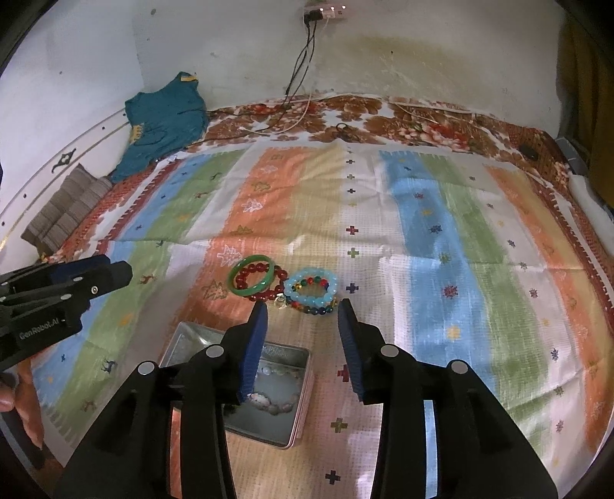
- Who's closer to the camera, the spot at 498,229 or the spot at 427,187? Tell me briefly.
- That's the spot at 498,229.
- Who's closer to the camera, the spot at 395,343 or the spot at 464,231? Tell me briefly.
- That's the spot at 395,343.
- Who's closer to the camera, the spot at 464,141 or the spot at 155,357? Tell me briefly.
- That's the spot at 155,357.
